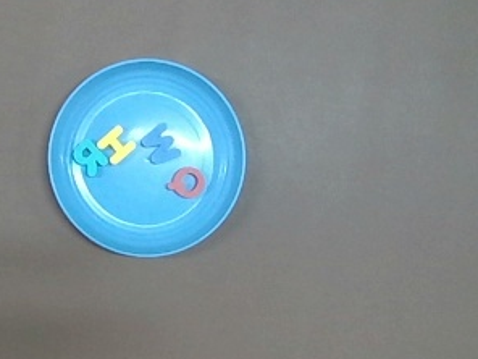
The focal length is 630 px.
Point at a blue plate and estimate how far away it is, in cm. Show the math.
Position in the image: (149, 154)
Edge pixels: (146, 60), (146, 256)
Apparent span = 256 − 60 = 196 px
Real span ≈ 19.6 cm
Distance = focal length × real span / apparent span = 630 × 19.6 / 196 = 63.0 cm
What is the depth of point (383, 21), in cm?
64.3
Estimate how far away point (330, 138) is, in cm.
65.0
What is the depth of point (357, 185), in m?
0.655
